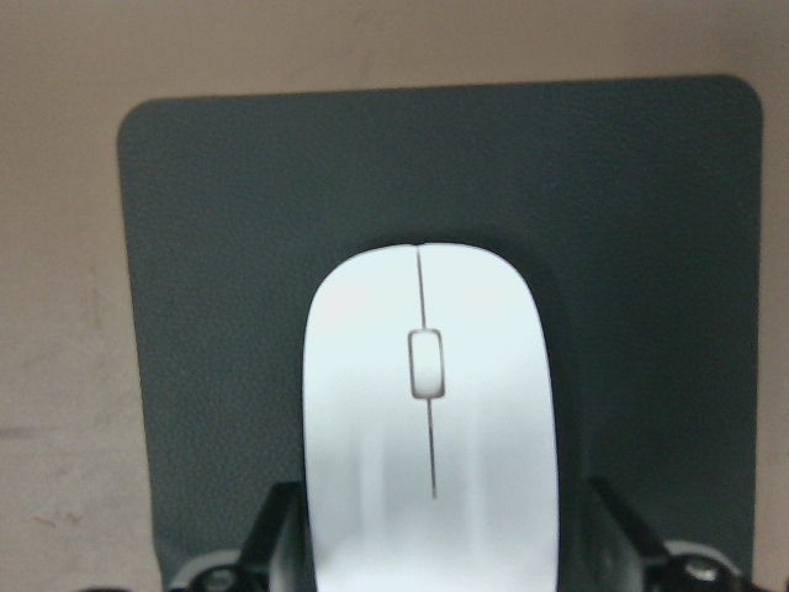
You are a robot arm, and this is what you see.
> From where this photo was taken, how far away is the mouse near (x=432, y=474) in mm?
Seen from the camera, the mouse lies at a depth of 134 millimeters.
> Should the arm shift up or down, in the image from its camera, to be aimed at the mouse?
Pointing the TCP at the mouse means moving it in the image up.
> Work out how far left or right the mouse is from the claw. [mm]
Lining my fingers up with the mouse takes a sideways move of 4 millimeters left.
